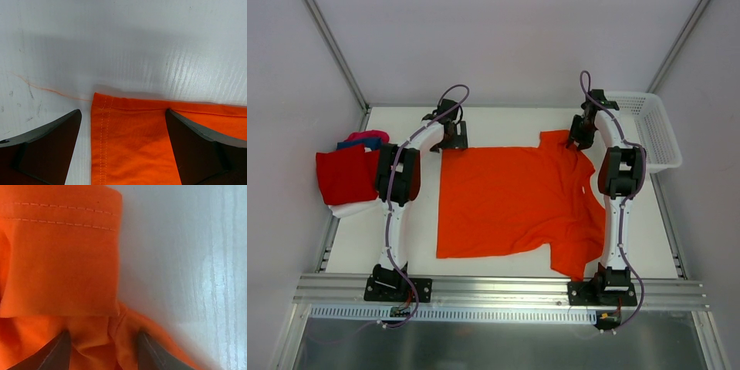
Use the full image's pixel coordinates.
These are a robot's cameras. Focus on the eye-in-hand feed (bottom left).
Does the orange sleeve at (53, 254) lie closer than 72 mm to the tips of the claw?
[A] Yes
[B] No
A
